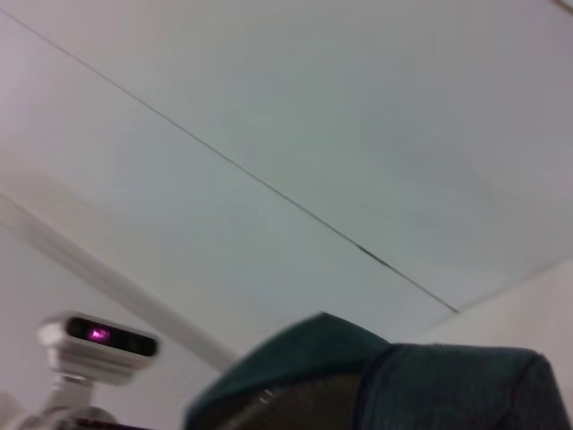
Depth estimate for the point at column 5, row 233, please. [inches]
47.9
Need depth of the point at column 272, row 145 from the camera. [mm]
573
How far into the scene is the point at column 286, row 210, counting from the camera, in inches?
25.8
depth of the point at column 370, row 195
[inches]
22.0
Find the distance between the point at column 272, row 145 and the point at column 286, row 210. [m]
0.109
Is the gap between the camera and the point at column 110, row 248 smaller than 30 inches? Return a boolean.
False
